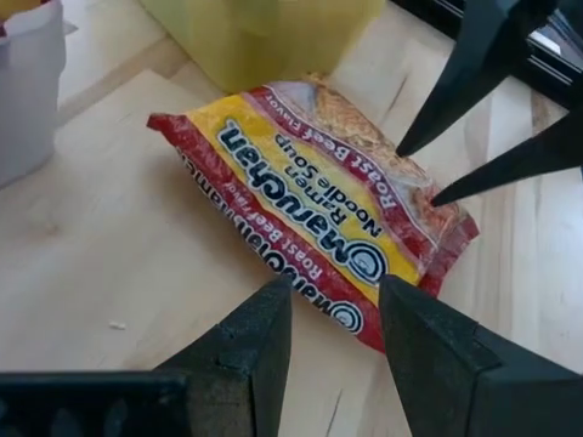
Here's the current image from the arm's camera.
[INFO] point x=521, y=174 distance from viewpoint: 15.1 cm.
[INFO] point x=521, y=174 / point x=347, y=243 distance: 7.4 cm.
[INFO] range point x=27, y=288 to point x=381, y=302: 12.3 cm.
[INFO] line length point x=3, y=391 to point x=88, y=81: 20.5 cm.
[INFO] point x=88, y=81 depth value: 20.4 cm.
